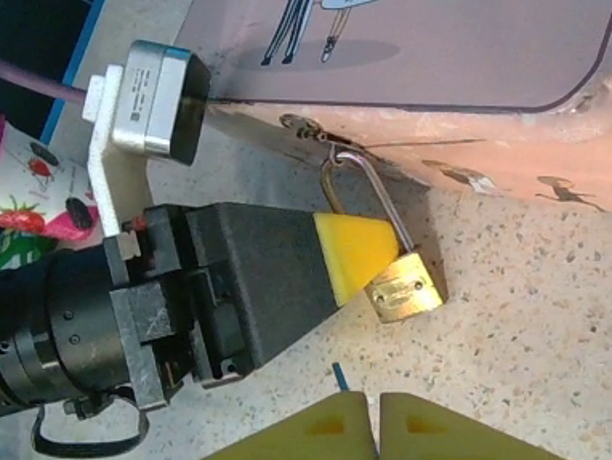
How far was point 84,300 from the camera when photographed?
0.237 metres

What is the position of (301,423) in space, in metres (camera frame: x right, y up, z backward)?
(0.000, -0.025, -0.082)

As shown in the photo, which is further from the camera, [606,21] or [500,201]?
[500,201]

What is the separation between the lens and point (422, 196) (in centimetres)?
28.2

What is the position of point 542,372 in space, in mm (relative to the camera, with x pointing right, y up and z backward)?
(83, -50, -214)

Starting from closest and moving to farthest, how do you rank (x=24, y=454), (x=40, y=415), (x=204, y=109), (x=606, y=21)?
(x=606, y=21)
(x=204, y=109)
(x=40, y=415)
(x=24, y=454)

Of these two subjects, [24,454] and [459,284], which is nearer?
[459,284]

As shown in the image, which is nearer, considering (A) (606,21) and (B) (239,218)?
(A) (606,21)

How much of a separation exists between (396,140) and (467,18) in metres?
0.051

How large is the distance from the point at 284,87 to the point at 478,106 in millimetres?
94

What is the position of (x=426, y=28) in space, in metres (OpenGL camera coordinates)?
(0.037, 0.062, -0.186)

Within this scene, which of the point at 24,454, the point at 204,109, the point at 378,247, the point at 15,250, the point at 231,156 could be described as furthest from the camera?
the point at 15,250

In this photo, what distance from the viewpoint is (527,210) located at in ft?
0.782

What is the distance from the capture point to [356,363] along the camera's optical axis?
27.9 centimetres

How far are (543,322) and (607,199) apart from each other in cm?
5.1

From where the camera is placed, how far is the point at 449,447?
7.3cm

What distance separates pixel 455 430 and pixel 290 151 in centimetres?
23.0

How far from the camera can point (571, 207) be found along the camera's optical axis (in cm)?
22.5

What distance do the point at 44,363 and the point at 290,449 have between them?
0.611ft

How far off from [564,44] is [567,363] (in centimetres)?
11.3

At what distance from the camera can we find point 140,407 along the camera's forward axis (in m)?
0.210

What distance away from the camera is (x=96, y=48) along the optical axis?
710mm

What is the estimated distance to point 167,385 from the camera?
0.214 m
